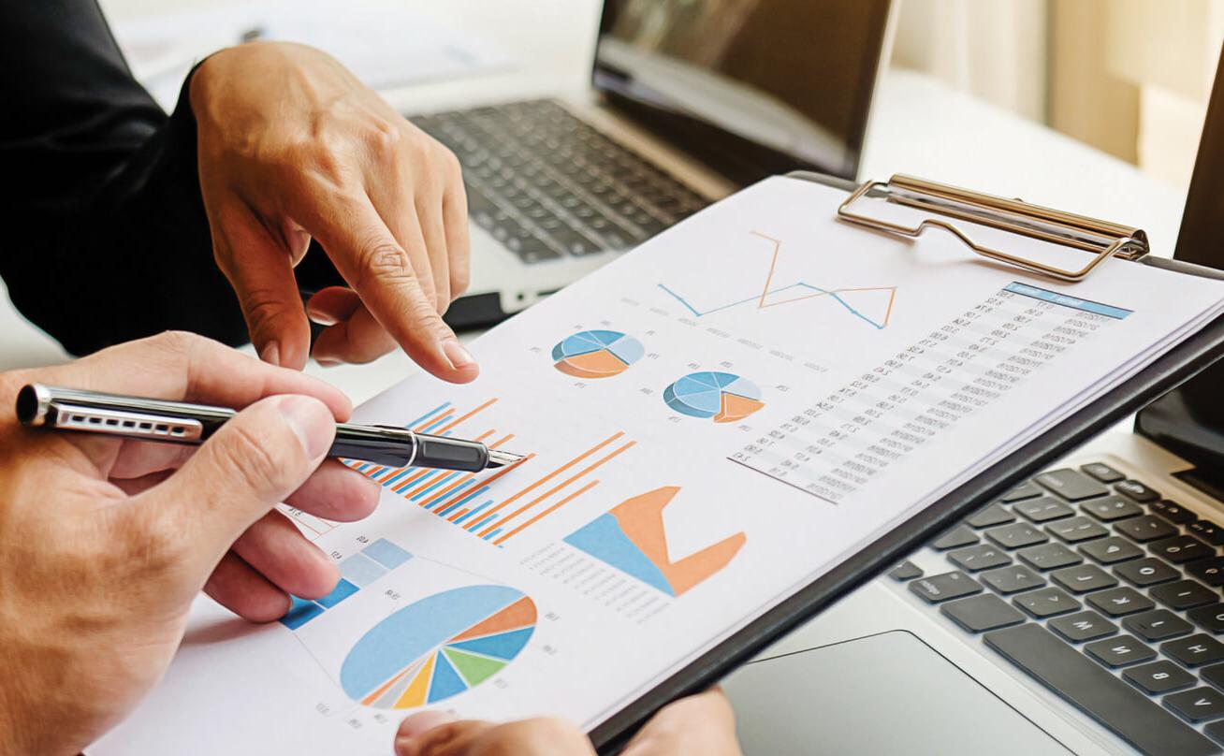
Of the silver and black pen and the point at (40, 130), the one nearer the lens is the silver and black pen.
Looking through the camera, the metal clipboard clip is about 0.58 m away.
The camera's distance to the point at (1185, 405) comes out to 0.64 m.
